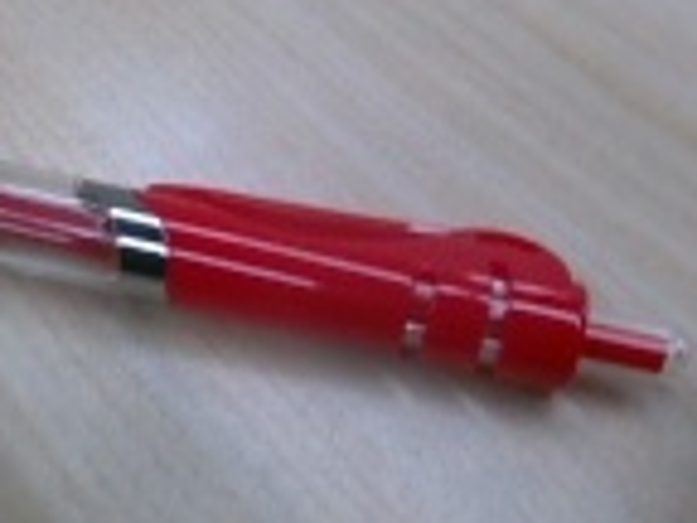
The distance from the camera to the red retractable pen located at (65,225) is 11 centimetres.
The actual distance between the red retractable pen located at (65,225) and the spot at pixel (491,55) is close to 6 centimetres.
Measured in 3D, the distance from the spot at pixel (612,50) to the spot at pixel (399,496) is 7 centimetres.
The spot at pixel (55,351) is at a depth of 11 centimetres.
Given the spot at pixel (399,496) and the spot at pixel (491,55), the farther one from the lens is the spot at pixel (491,55).
The spot at pixel (55,351) lies at a distance from the spot at pixel (563,41) of about 8 centimetres.
